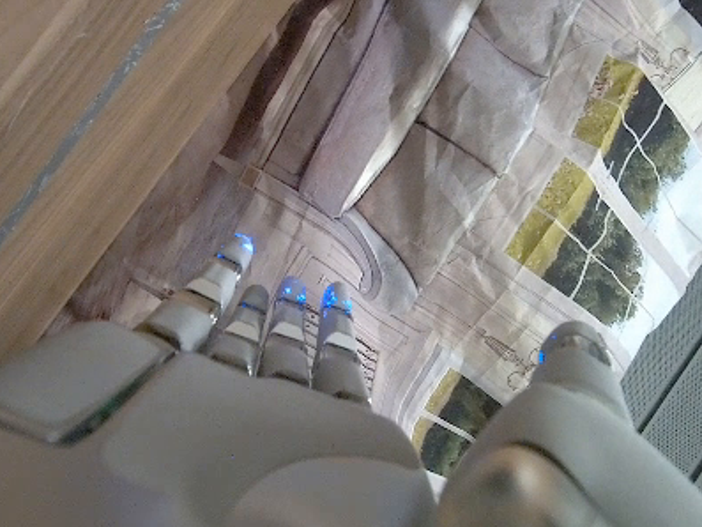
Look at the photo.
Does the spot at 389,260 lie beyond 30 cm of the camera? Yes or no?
Yes
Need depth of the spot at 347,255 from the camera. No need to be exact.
57 cm
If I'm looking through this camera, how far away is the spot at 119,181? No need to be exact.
41 cm
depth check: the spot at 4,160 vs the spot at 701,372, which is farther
The spot at 701,372
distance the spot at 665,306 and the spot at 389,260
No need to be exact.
51 cm
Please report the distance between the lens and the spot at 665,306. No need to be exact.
73 cm
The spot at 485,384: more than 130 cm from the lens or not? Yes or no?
No
